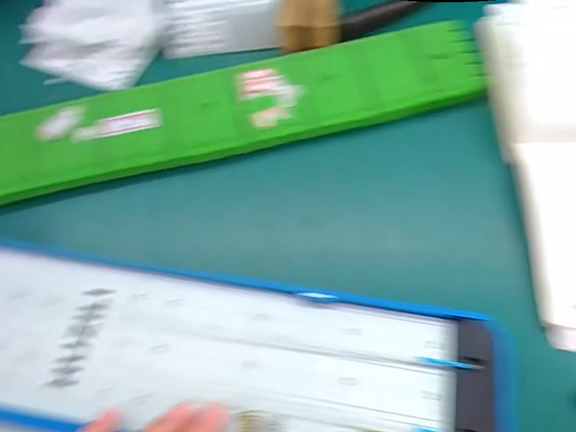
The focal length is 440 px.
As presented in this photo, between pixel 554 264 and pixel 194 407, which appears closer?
pixel 194 407

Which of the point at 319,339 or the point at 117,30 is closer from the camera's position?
the point at 319,339

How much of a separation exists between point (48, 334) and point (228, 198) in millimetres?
129

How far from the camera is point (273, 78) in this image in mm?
312

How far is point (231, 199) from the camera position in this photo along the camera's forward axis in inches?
11.71

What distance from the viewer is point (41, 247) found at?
0.894ft

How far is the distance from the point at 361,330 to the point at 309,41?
209mm

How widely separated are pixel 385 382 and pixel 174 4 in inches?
11.76

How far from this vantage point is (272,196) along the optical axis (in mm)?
298

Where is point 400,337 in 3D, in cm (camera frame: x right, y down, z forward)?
(6.1, 6.5, 23.4)

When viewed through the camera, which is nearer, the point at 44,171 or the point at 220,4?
the point at 44,171

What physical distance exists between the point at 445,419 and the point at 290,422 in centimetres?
7.7

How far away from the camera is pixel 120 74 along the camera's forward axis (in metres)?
0.339

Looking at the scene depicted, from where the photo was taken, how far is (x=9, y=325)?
0.846 ft

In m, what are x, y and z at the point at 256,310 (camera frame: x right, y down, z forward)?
(-0.017, 0.053, 0.246)

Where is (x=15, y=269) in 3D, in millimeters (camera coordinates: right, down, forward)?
(-157, 31, 265)

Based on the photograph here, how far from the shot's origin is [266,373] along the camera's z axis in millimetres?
233

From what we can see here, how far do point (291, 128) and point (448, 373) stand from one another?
0.177 metres

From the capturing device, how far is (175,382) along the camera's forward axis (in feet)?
0.762

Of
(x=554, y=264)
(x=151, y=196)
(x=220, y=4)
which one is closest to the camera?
(x=554, y=264)

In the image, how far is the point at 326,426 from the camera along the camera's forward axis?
0.217 m

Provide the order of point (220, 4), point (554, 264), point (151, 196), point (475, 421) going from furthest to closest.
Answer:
point (220, 4), point (151, 196), point (554, 264), point (475, 421)

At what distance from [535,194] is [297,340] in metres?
0.165
